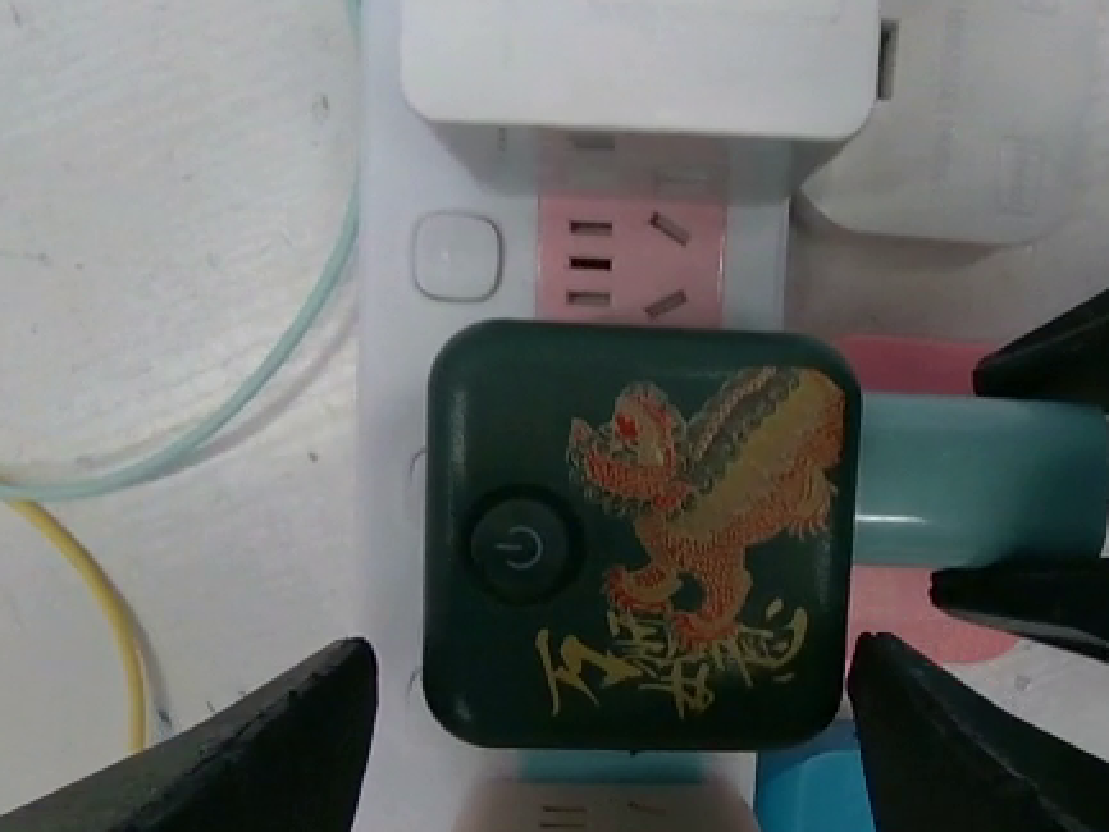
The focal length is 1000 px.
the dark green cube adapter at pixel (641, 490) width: 0.056 m
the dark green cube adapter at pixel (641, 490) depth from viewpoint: 0.127 m
